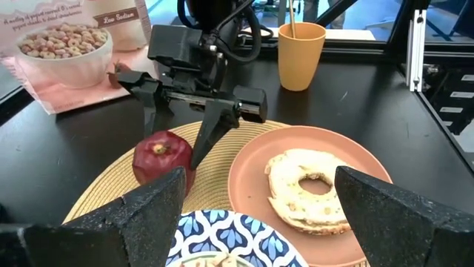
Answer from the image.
| the apple located at (164,157) side-to-side offset (cm; use signs: + is left) | 8.5 |
| axial distance tip to the apple located at (164,157) (cm) | 11.8 |
